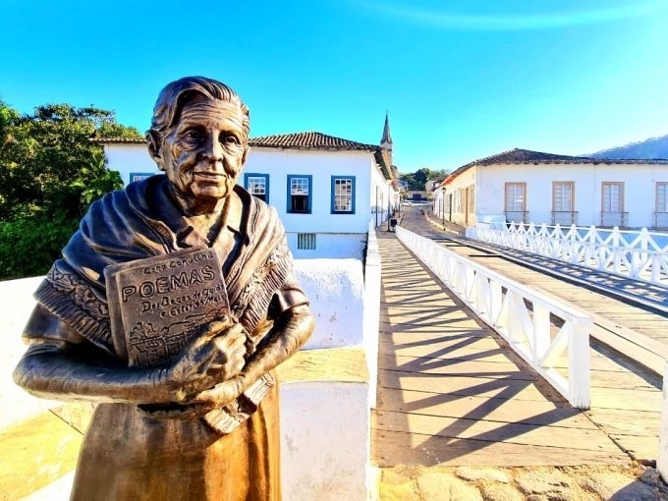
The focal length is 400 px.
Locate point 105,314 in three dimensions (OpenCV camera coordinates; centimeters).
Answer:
(-55, 16, 95)

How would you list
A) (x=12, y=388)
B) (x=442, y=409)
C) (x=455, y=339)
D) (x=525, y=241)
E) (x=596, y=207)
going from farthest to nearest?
(x=596, y=207) → (x=525, y=241) → (x=455, y=339) → (x=442, y=409) → (x=12, y=388)

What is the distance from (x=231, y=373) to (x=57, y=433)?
1723 millimetres

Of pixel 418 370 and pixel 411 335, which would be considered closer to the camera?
pixel 418 370

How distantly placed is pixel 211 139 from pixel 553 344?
3869 mm

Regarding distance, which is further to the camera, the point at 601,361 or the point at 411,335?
the point at 411,335

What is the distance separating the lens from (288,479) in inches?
85.4

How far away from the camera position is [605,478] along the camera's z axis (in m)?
2.50

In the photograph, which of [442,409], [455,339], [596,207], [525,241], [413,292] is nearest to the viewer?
[442,409]

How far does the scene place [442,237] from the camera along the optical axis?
22.6m

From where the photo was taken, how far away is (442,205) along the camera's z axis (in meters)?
40.5

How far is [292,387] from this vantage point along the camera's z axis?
6.85ft

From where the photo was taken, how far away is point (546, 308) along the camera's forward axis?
403cm

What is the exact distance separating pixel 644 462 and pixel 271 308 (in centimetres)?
292

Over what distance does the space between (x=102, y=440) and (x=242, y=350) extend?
1.49 ft

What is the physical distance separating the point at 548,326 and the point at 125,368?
4228mm

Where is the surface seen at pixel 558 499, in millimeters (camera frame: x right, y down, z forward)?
(1325, 1471, 2346)

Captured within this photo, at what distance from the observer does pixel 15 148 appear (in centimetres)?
2303

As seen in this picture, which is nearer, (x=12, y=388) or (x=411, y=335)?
(x=12, y=388)

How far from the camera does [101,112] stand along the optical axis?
2888cm

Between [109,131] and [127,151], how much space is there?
10675 mm

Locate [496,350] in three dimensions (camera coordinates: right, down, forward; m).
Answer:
(1.96, 1.20, 4.79)

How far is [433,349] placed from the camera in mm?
4826
